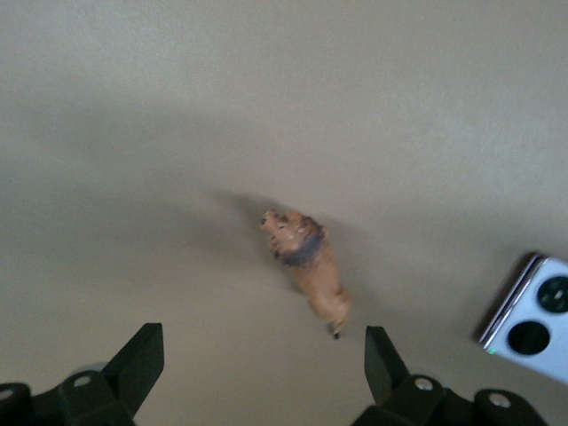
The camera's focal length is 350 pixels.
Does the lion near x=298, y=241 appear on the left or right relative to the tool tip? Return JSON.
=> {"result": "right"}
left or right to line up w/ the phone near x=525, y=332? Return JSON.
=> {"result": "right"}
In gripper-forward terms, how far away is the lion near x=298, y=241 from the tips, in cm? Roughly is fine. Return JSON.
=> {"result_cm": 3}
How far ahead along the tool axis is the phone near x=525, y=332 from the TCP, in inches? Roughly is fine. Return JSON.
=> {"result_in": 4}
